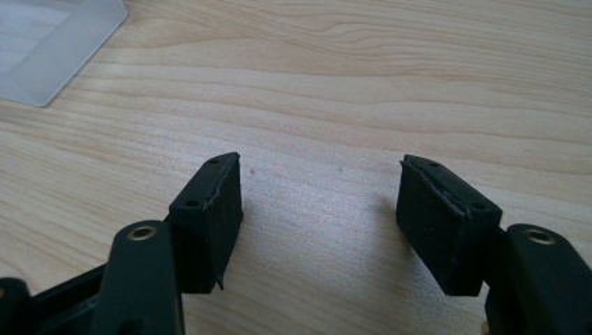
depth of the case near (x=53, y=42) - 12.9 centimetres
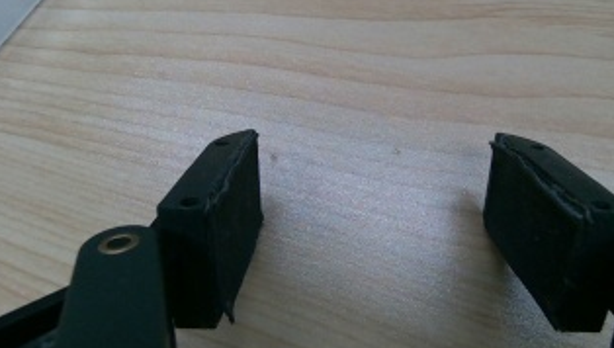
depth of the spot at pixel (x=245, y=178) - 8.6 centimetres
